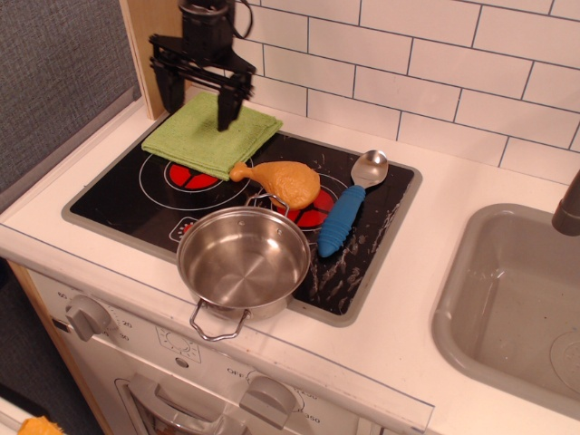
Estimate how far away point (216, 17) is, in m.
0.441
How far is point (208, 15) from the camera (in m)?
0.437
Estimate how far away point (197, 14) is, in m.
0.434
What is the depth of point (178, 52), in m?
0.475
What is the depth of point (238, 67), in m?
0.468
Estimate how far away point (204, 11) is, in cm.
43.6
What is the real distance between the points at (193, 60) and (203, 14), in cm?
4.6
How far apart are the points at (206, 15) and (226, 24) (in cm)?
3.7
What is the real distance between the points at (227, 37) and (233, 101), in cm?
5.7
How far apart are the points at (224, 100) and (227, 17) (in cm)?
6.9
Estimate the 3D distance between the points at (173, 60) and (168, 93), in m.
0.030
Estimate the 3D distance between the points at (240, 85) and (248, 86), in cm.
0.7
